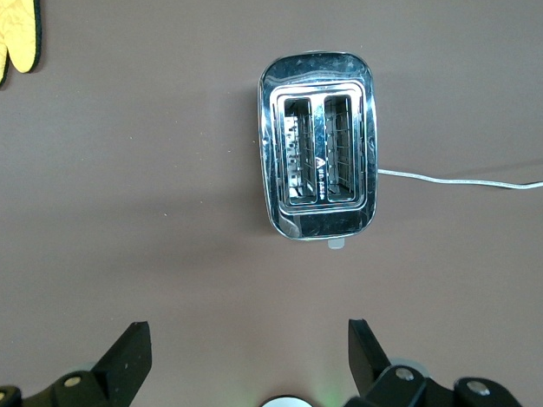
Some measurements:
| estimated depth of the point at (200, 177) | 63.1 cm |
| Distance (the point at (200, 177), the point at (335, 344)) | 43.7 cm |
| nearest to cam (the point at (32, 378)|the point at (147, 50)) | The point at (147, 50) |
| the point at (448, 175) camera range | 63.0 cm |
